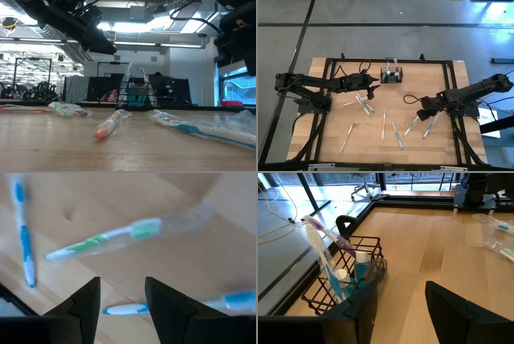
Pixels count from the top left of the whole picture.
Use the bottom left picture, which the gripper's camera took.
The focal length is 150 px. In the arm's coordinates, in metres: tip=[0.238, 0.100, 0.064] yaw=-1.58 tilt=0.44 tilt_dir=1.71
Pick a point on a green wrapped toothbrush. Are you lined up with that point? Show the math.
Green wrapped toothbrush: pixel (110, 235)
Going straight down, the gripper lands at: (148, 248)
Error right in the picture ≈ -0.046 m
Error up in the picture ≈ 0.011 m
Picture right, in the arm's axes = (cos(yaw), sin(yaw)) = (cos(-1.58), sin(-1.58)) = (-0.009, -1.000)
Picture up, in the arm's axes = (-sin(yaw), cos(yaw)) = (1.000, -0.009)
Move = error right × picture right + error up × picture up = -0.046 × (-0.009, -1.000) + 0.011 × (1.000, -0.009) = (0.011, 0.046) m
Goal = tip + move = (0.238, 0.100) + (0.011, 0.046) = (0.249, 0.146) m
Distance to move = √(0.011² + 0.046²) = 0.047 m
Lined up (within 0.02 m)? 0.047 ≥ 0.02, so no
